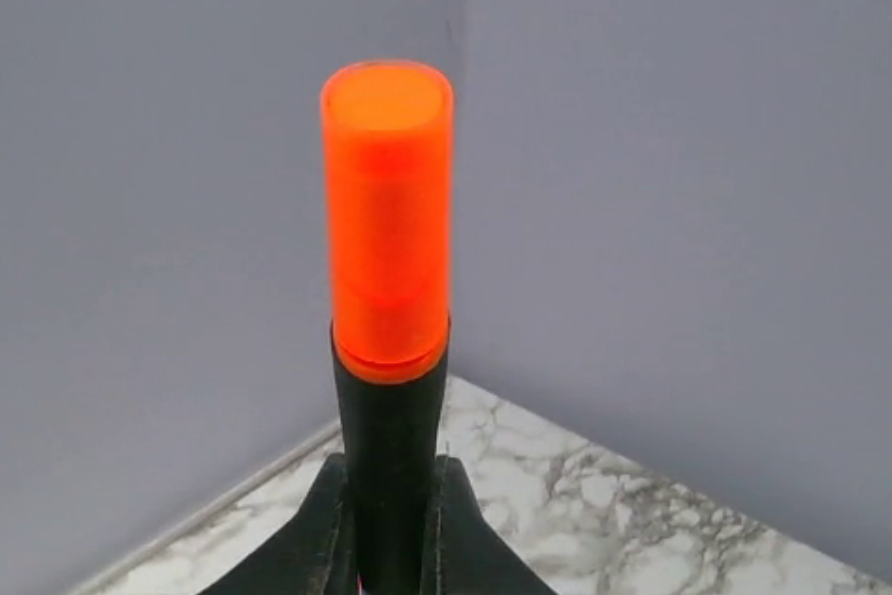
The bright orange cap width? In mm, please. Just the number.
14
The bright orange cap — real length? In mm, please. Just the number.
40
